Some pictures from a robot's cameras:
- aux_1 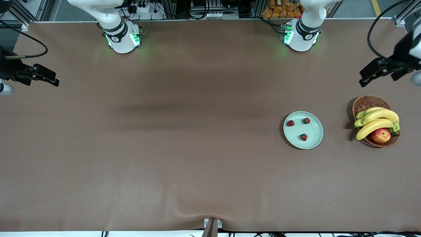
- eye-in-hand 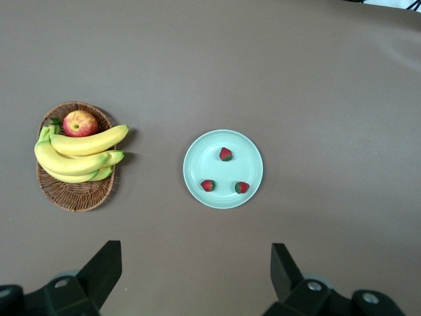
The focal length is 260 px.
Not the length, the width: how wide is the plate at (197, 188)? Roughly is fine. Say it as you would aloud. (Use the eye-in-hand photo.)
two hundred two millimetres

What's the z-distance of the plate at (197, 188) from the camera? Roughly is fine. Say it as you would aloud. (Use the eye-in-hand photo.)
six hundred fifty-five millimetres

